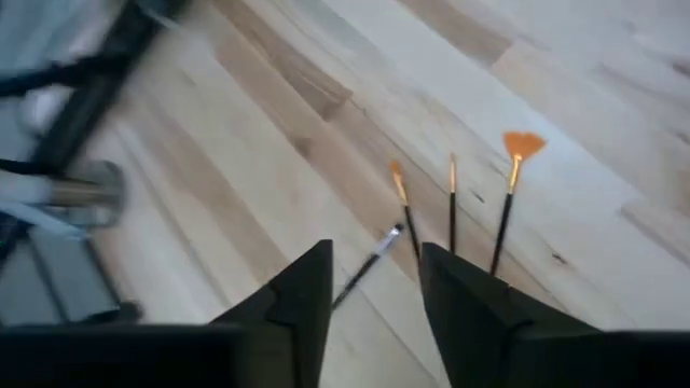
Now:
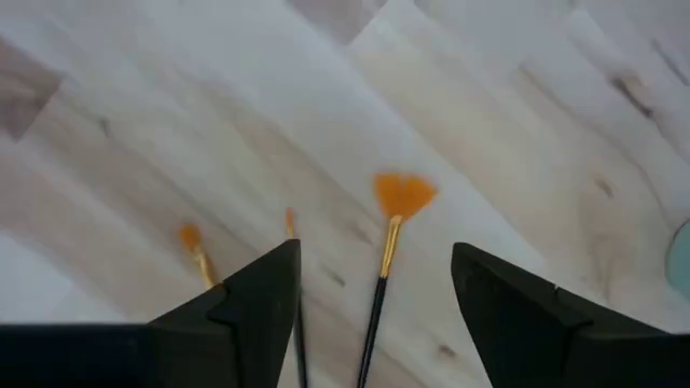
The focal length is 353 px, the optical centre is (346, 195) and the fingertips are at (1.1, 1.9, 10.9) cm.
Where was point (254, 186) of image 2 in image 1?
[434, 141]
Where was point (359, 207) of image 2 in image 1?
[494, 153]
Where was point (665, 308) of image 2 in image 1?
out of view
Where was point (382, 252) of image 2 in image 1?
[509, 180]
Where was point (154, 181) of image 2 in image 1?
[383, 139]
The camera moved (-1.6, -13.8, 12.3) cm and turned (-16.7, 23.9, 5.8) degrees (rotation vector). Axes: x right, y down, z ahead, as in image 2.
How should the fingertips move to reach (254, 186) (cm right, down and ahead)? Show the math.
Match in image 1: (434, 141)
Lens distortion: small
Without the rotation = (434, 141) rotated by (16.7, -23.9, -5.8) degrees = (273, 26)
Disparity in y = 26 - 186 = -160 px
Pixels from centre = 26 - 195 = -169 px
Depth = (focal length * move down - pixels from centre * move ahead) / disparity = (353 * (-13.8) - (-169) * 12.3) / (-160) = (-4871.4 - (-2078.7)) / (-160) = -2792.7 / (-160) = 17.5 cm
Right of the camera = (x - centre x) * depth / focal length = (254 - 346) * 17.5 / 353 = -4.6 cm
Down from the camera = (y - centre y) * depth / focal length = (186 - 195) * 17.5 / 353 = -0.4 cm
From the fingertips = (right, down, depth) - fingertips = (-4.6, -0.4, 17.5) - (1.1, 1.9, 10.9) = (-5.7, -2.3, 6.6) cm
Between the fingers? no
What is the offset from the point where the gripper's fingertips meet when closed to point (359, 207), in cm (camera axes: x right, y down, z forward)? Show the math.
Match in image 1: (494, 153)
Lens distortion: small
Without the rotation = (494, 153) rotated by (16.7, -23.9, -5.8) degrees = (333, 41)
Disparity in y = 41 - 207 = -166 px
Pixels from centre = 41 - 195 = -154 px
Depth = (focal length * move down - pixels from centre * move ahead) / disparity = (353 * (-13.8) - (-154) * 12.3) / (-166) = (-4871.4 - (-1894.2)) / (-166) = -2977.2 / (-166) = 17.9 cm
Right of the camera = (x - centre x) * depth / focal length = (359 - 346) * 17.9 / 353 = 0.7 cm
Down from the camera = (y - centre y) * depth / focal length = (207 - 195) * 17.9 / 353 = 0.6 cm
From the fingertips = (right, down, depth) - fingertips = (0.7, 0.6, 17.9) - (1.1, 1.9, 10.9) = (-0.4, -1.3, 7.0) cm
Between the fingers? no
